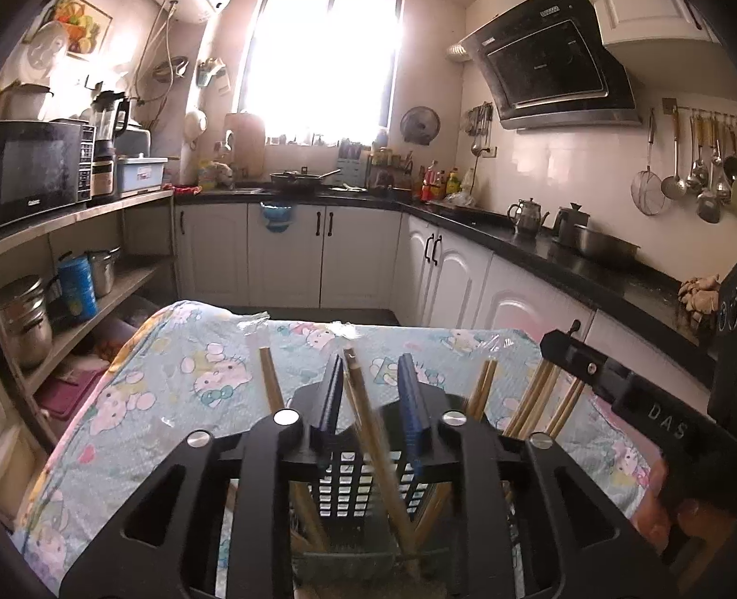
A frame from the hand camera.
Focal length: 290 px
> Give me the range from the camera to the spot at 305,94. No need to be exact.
168 cm
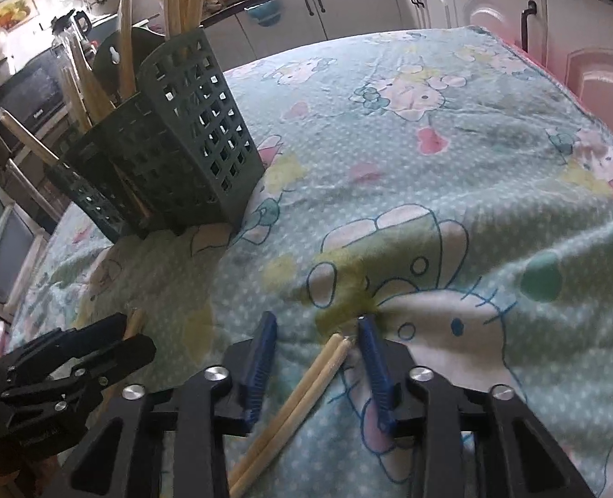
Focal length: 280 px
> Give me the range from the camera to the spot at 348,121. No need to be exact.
21 cm
